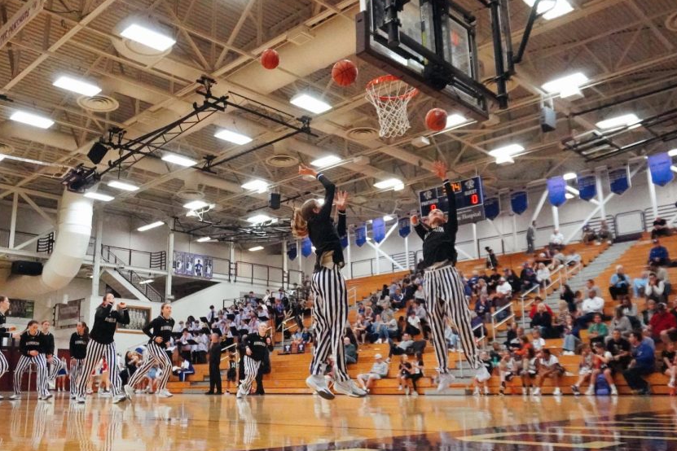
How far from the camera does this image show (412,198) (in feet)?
83.6

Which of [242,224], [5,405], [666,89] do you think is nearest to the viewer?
[5,405]

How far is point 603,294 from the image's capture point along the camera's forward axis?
1663cm

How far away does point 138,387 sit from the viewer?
60.0 feet

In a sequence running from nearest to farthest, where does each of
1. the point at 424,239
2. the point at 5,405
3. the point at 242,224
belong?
1. the point at 424,239
2. the point at 5,405
3. the point at 242,224

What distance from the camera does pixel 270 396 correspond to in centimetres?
1367

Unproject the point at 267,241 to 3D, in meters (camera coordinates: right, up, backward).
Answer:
(-3.51, -0.79, -29.12)

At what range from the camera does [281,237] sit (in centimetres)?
2833

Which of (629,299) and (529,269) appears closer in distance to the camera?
(629,299)

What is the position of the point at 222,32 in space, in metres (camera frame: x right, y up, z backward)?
(-2.67, 4.40, -13.56)

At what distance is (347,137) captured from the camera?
1722 centimetres

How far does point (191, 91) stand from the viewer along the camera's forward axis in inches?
571

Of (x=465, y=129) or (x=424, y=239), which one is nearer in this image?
(x=424, y=239)

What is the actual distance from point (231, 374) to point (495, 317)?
7.61 m

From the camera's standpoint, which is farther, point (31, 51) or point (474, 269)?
point (474, 269)

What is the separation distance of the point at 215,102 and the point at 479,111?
31.8 ft

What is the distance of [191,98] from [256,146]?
3.44 meters

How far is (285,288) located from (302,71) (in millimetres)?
18283

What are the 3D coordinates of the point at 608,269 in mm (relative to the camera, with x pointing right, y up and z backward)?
(7862, -1314, -18175)

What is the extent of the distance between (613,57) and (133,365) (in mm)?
15747

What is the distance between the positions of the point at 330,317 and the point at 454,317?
1691 mm

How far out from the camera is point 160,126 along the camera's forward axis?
645 inches

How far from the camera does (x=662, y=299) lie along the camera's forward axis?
13.9 metres
